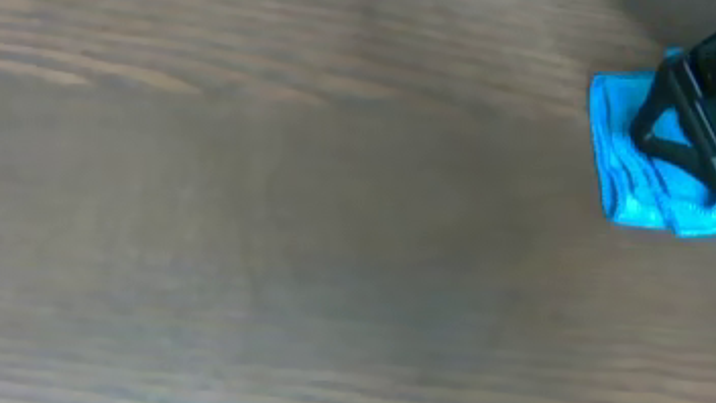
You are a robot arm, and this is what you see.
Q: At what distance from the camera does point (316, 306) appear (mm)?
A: 360 mm.
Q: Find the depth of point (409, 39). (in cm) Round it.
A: 43 cm.
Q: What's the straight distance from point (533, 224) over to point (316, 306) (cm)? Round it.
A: 14 cm.
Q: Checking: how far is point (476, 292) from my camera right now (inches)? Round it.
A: 14 in.
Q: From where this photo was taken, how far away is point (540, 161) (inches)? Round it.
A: 16 in.
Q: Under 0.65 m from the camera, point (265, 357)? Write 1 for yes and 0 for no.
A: 1
